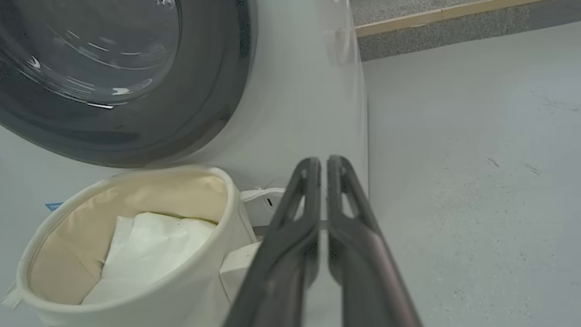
Would you say the point at column 371, row 55 sits under 200 cm away from the camera?

yes

25 cm: is the point at column 216, row 143 farther than that from the camera?

yes

Please tell me the depth of the point at column 290, row 6 as seen from the camera.

The point at column 290, row 6 sits about 45 cm away.

